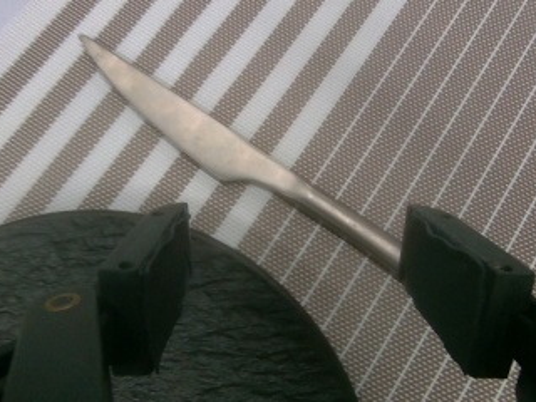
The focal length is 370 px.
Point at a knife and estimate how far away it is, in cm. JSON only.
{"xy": [230, 158], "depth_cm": 16.3}
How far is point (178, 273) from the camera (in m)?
0.09
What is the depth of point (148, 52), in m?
0.17
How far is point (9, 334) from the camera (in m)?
0.14
